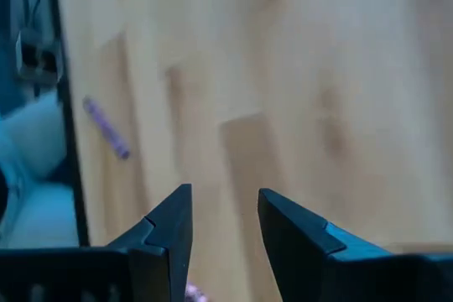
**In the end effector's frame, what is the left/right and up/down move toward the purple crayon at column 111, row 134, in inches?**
left 4.4, down 1.2

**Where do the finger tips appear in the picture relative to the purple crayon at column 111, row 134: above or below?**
below

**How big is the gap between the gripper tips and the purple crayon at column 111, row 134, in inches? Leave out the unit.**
8.5

